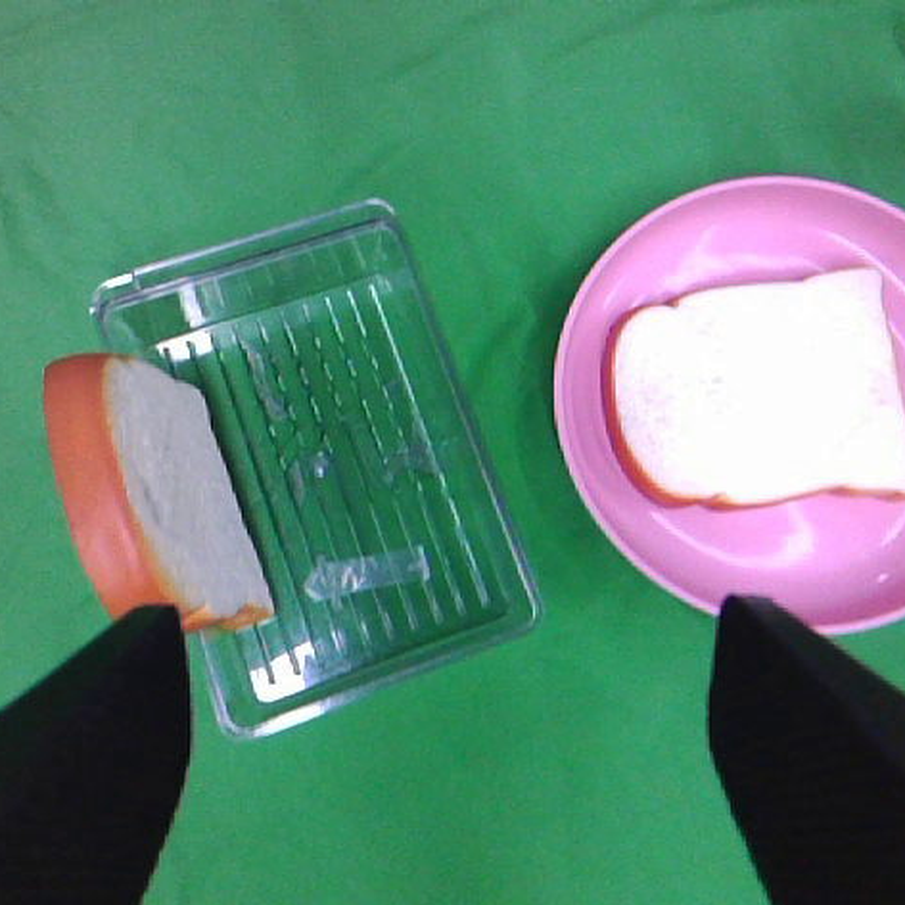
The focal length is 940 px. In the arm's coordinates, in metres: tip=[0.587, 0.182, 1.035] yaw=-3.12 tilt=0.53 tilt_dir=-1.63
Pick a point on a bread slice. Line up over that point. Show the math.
Bread slice: at (754, 394)
Where the gripper would land: (398, 599)
Gap right in the image ~ 0.156 m
Gap up in the image ~ 0.093 m
Image right, in the arm's axes = (cos(yaw), sin(yaw)) = (cos(-3.12), sin(-3.12)) = (-1.000, -0.022)
Image up, in the arm's axes = (-sin(yaw), cos(yaw)) = (0.022, -1.000)
Move = gap right * image right + gap up * image up = 0.156 * (-1.000, -0.022) + 0.093 * (0.022, -1.000) = (-0.154, -0.096) m
New position = tip + move = (0.587, 0.182) + (-0.154, -0.096) = (0.433, 0.086) m
Length of the move = sqrt((-0.154)**2 + (-0.096)**2) = 0.181 m
Already lined up (within 0.02 m)? 0.181 >= 0.02, so no
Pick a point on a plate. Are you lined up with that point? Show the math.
Plate: at (854, 564)
Where the gripper would land: (398, 599)
Gap right in the image ~ 0.203 m
Gap up in the image ~ 0.019 m
Image right, in the arm's axes = (cos(yaw), sin(yaw)) = (cos(-3.12), sin(-3.12)) = (-1.000, -0.022)
Image up, in the arm's axes = (-sin(yaw), cos(yaw)) = (0.022, -1.000)
Move = gap right * image right + gap up * image up = 0.203 * (-1.000, -0.022) + 0.019 * (0.022, -1.000) = (-0.203, -0.023) m
New position = tip + move = (0.587, 0.182) + (-0.203, -0.023) = (0.384, 0.159) m
Length of the move = sqrt((-0.203)**2 + (-0.023)**2) = 0.204 m
Lined up (within 0.02 m)? 0.204 >= 0.02, so no
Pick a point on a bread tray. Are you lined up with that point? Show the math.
Bread tray: at (300, 324)
Where the gripper would land: (398, 599)
Gap right in the image ~ -0.048 m
Gap up in the image ~ 0.126 m
Image right, in the arm's axes = (cos(yaw), sin(yaw)) = (cos(-3.12), sin(-3.12)) = (-1.000, -0.022)
Image up, in the arm's axes = (-sin(yaw), cos(yaw)) = (0.022, -1.000)
Move = gap right * image right + gap up * image up = -0.048 * (-1.000, -0.022) + 0.126 * (0.022, -1.000) = (0.051, -0.125) m
New position = tip + move = (0.587, 0.182) + (0.051, -0.125) = (0.638, 0.057) m
Length of the move = sqrt(0.051**2 + (-0.125)**2) = 0.135 m
Lined up (within 0.02 m)? 0.135 >= 0.02, so no
